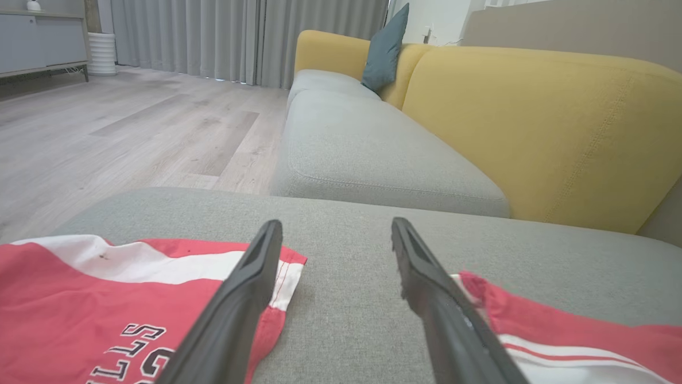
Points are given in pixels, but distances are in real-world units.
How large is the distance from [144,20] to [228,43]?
920 mm

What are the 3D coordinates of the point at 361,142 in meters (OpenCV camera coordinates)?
(0.054, -0.125, 0.721)

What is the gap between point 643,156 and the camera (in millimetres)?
557

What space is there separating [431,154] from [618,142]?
1.209ft

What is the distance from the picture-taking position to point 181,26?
3106mm

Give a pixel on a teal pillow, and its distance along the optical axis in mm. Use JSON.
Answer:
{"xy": [383, 49], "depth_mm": 1757}

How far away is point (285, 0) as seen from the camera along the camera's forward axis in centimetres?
312.6

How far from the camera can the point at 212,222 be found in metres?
0.322

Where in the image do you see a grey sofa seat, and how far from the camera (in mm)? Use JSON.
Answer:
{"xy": [368, 150], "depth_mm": 682}

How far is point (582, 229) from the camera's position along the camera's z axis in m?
0.513

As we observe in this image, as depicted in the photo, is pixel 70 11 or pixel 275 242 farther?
pixel 70 11

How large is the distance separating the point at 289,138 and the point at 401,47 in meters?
1.343

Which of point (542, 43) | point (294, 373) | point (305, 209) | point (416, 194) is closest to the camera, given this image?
point (294, 373)

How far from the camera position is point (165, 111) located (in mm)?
1873

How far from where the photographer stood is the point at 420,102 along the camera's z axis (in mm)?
1356

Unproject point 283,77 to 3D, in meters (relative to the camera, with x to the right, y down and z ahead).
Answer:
(-0.706, -1.400, 3.474)

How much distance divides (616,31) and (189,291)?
4.064 ft

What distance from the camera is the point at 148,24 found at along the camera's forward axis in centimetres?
305.3

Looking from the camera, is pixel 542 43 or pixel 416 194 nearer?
pixel 416 194
